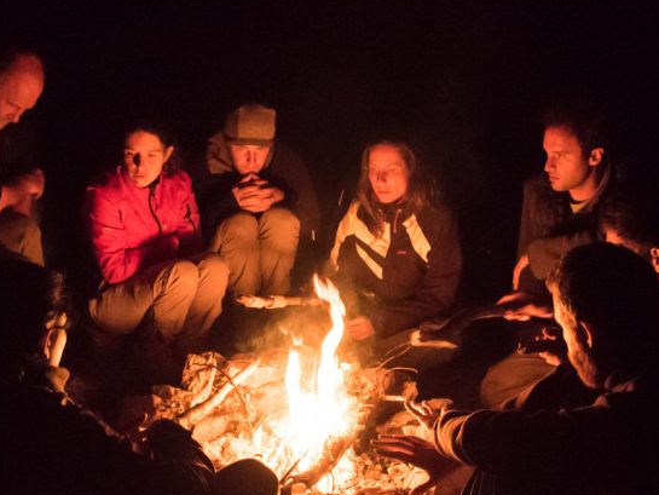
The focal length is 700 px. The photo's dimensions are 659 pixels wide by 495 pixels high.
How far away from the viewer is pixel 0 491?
2.32 meters

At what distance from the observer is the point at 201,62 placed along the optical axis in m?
7.86

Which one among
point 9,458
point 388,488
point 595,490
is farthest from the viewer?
point 388,488

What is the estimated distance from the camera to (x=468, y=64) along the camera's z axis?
803 cm

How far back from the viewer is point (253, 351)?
557 cm

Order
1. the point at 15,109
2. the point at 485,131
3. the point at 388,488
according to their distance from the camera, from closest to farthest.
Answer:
the point at 388,488 < the point at 15,109 < the point at 485,131

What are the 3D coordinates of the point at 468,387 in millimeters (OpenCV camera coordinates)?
(1096, 1110, 5490)

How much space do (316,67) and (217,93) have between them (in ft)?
3.82

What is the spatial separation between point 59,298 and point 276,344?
332 cm

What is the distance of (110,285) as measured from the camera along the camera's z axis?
218 inches

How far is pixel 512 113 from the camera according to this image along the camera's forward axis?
787cm

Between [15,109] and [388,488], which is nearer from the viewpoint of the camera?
[388,488]

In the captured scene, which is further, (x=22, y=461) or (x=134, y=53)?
(x=134, y=53)

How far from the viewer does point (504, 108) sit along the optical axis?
7901 millimetres

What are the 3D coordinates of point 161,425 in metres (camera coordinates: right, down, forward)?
(-0.78, 0.83, 3.21)

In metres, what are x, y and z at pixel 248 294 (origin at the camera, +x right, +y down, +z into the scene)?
(-0.71, 0.42, 6.18)

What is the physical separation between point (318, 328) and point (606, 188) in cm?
244

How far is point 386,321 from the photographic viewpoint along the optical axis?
600 centimetres

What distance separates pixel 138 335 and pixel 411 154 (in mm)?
2627

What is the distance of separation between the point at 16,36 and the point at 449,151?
4.66 m

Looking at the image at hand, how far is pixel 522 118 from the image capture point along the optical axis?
309 inches

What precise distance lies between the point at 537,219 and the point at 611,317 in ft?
9.84

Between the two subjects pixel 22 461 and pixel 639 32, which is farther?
pixel 639 32
